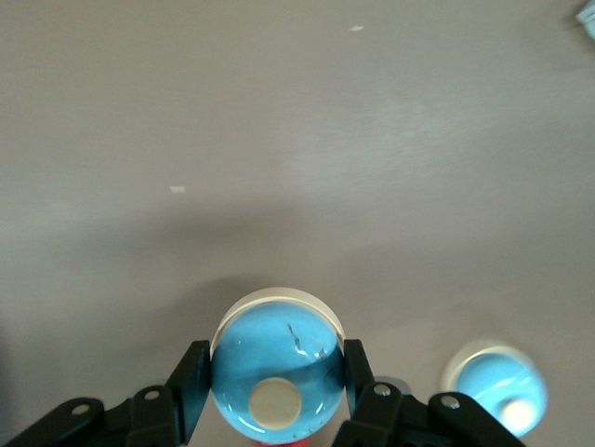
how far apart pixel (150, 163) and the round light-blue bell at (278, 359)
18.3 cm

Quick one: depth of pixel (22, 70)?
24.8 cm

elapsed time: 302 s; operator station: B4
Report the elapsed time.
302 s

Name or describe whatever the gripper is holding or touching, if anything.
A shiny, round light-blue object

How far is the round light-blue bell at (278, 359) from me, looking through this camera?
13.4 cm

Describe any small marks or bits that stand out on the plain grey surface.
A couple of small white flecks stand out on the grey surface.

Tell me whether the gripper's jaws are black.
Yes, they are black.

